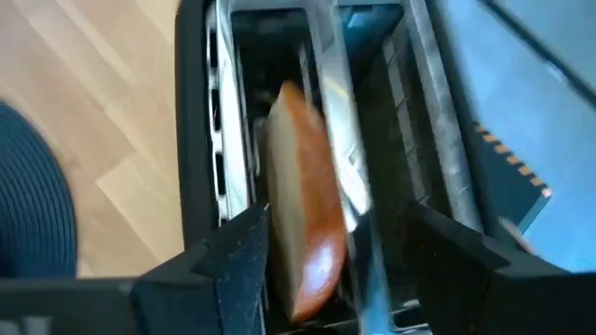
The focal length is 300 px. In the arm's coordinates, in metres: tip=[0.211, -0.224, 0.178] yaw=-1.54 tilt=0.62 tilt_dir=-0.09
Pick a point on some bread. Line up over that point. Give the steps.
Bread: at (306, 234)
Spot straight below the gripper: (322, 220)
Gap right in the image ≈ -0.006 m
Gap up in the image ≈ -0.005 m
Image right, in the arm's axes = (cos(yaw), sin(yaw)) = (cos(-1.54), sin(-1.54)) = (0.031, -1.000)
Image up, in the arm's axes = (-sin(yaw), cos(yaw)) = (1.000, 0.031)
Move = gap right × image right + gap up × image up = -0.006 × (0.031, -1.000) + (-0.005) × (1.000, 0.031) = (-0.005, 0.006) m
Goal = tip + move = (0.211, -0.224) + (-0.005, 0.006) = (0.206, -0.218) m
Distance to move = √((-0.005)² + 0.006²) = 0.008 m
Lined up before the move (within 0.02 m)? 0.008 < 0.02, so yes
